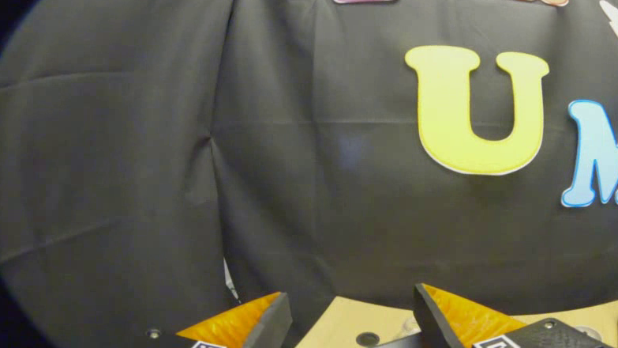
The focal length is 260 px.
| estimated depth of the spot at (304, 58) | 24.7 inches |
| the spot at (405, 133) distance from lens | 21.9 inches |
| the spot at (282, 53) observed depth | 25.2 inches |
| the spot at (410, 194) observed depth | 22.6 inches |
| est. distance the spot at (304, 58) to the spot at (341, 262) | 26.2 inches |
